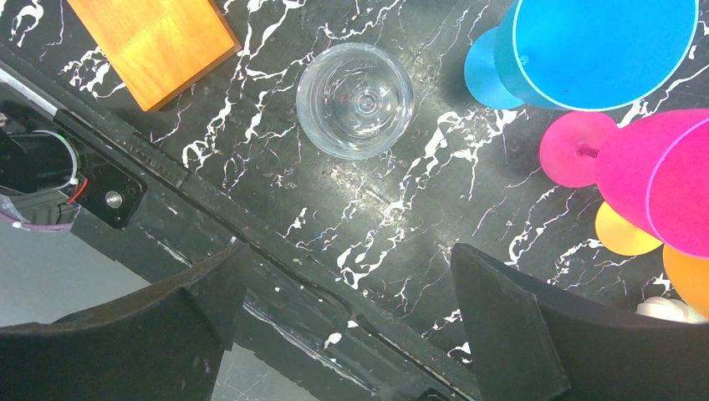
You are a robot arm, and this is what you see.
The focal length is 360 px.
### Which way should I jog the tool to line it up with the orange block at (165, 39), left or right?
Relative to my fingers, the orange block at (165, 39) is on my left.

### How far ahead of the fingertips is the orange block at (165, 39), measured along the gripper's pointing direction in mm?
Projected onto the approach axis, the distance from the fingertips to the orange block at (165, 39) comes to 261 mm.

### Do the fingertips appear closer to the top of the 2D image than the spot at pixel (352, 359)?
Yes.

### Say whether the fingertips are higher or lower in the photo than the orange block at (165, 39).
In the photo, the fingertips appear lower than the orange block at (165, 39).

